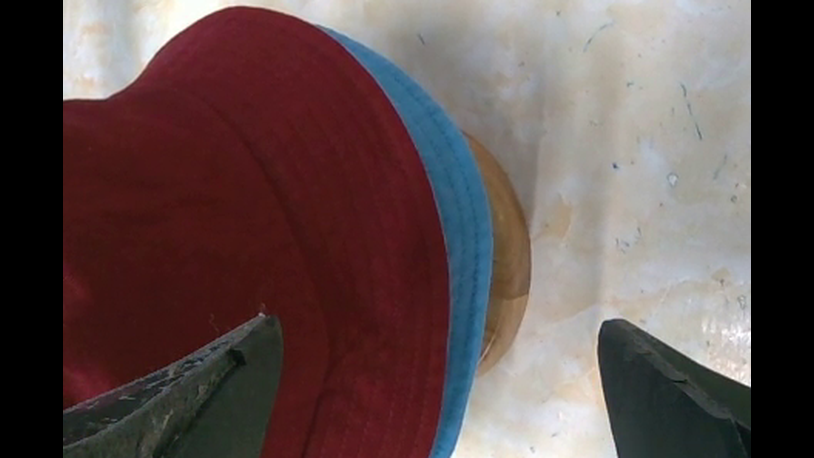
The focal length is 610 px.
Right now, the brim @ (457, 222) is 3.0 inches from the gripper tips.
